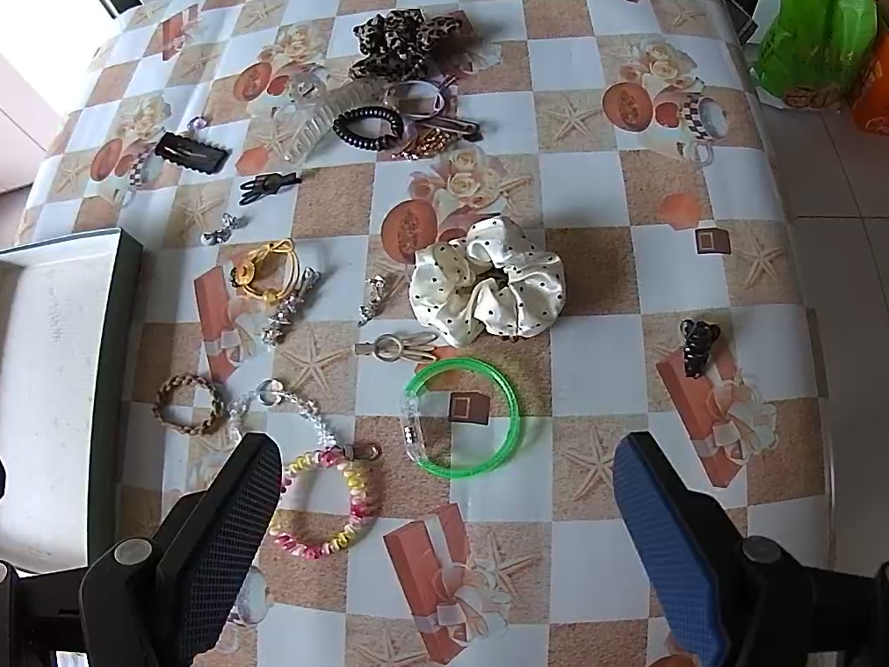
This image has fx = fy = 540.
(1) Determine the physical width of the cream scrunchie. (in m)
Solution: 0.09
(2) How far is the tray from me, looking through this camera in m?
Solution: 0.38
